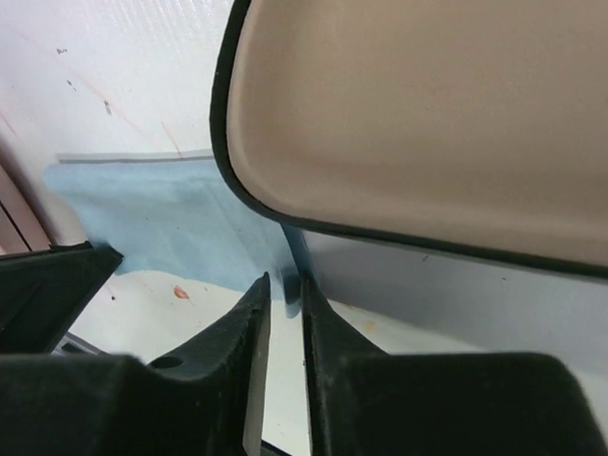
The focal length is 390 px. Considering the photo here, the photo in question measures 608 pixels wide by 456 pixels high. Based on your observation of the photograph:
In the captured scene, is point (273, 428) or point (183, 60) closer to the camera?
point (183, 60)

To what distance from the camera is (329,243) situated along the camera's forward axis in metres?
0.130

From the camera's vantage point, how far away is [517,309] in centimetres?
10.6

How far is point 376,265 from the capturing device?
124 millimetres

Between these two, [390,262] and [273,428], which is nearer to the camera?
[390,262]

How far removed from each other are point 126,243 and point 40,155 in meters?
0.068

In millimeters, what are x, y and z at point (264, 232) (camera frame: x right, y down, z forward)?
(-14, 2, 137)

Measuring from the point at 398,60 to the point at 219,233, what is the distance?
0.097 m

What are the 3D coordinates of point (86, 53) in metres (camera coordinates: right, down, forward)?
(-0.077, -0.062, 0.138)

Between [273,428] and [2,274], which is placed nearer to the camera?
[2,274]

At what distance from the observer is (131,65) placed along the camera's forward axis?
129 millimetres

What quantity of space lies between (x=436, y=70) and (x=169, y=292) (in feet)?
0.628

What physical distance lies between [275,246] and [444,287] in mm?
58

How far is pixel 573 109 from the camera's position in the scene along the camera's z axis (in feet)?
0.237

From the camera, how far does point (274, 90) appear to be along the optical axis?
7.4 centimetres

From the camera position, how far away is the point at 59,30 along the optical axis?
138 millimetres

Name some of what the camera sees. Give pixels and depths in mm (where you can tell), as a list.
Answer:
- open case [429,112]
- blue cloth [171,213]: 162 mm

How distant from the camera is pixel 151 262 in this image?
0.683 feet
